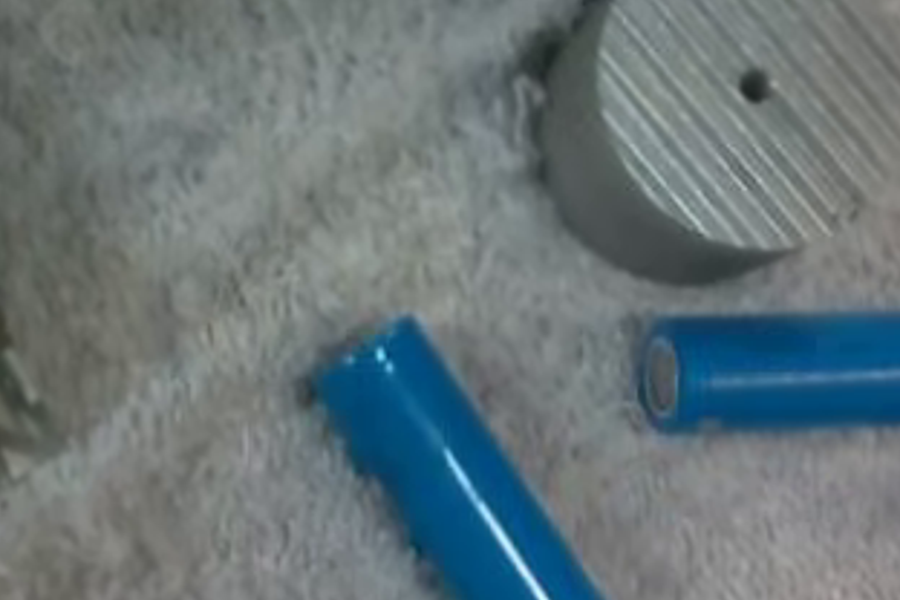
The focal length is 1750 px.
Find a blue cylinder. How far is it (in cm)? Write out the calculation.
Location: (405, 419)
Edges: (437, 567), (535, 502)
Size in pixels = √((535 - 437)² + (567 - 502)²) = 118 px
Physical size ≈ 1.7 cm
Distance = focal length · physical size / size in pixels = 1750 · 1.7 / 118 = 25.2 cm
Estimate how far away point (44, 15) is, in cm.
26.5
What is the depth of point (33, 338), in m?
0.257
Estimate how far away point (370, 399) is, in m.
0.252
